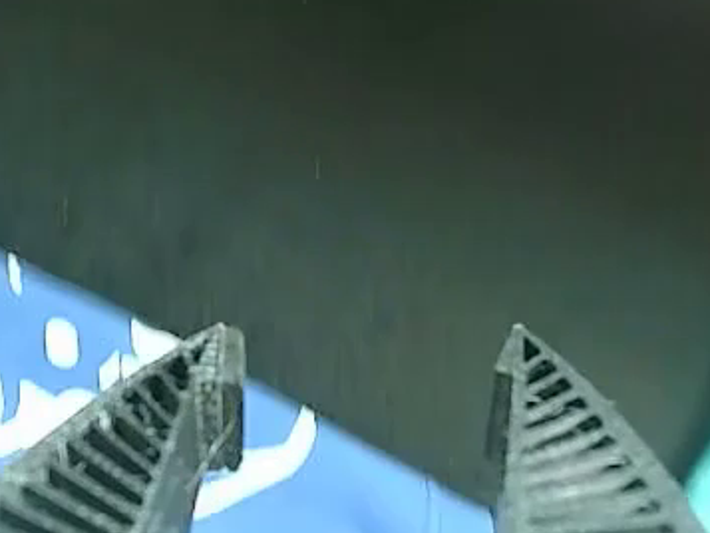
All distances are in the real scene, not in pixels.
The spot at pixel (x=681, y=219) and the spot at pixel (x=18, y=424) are 0.254 m apart.
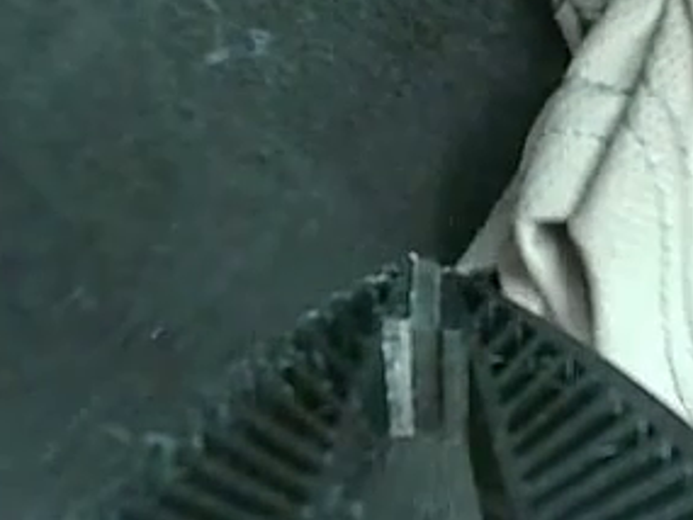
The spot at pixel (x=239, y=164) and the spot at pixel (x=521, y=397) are 0.066 m apart.
